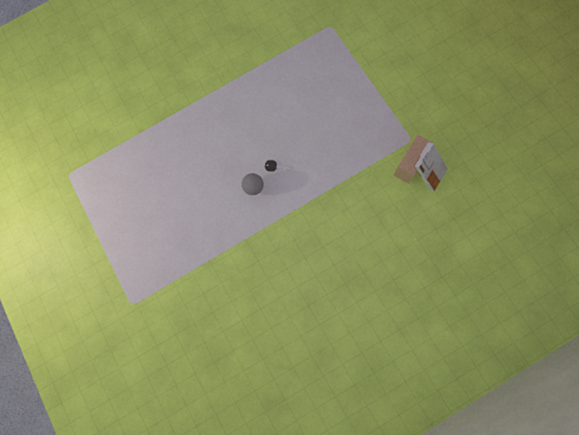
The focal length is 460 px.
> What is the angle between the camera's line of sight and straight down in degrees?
about 13°
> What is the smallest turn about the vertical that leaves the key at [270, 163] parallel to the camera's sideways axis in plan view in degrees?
about 11°
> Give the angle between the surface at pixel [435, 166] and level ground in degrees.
about 54°
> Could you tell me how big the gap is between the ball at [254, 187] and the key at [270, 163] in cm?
about 2.3 centimetres
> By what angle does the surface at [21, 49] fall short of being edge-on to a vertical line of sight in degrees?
about 90°
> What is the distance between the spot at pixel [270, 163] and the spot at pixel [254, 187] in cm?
about 6.8 centimetres
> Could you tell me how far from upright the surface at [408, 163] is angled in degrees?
about 90°
